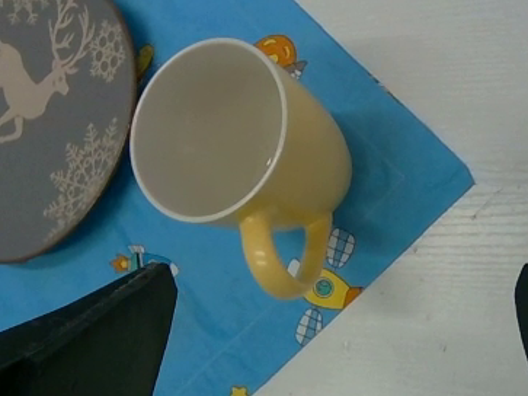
(1) If you cut the photo in half but wanted to keep the reindeer plate @ (31, 96), which half would you throw away, left or right?
Solution: right
(2) Should the camera swing right or left to bring the reindeer plate @ (31, 96) toward the centre of the view?
Solution: left
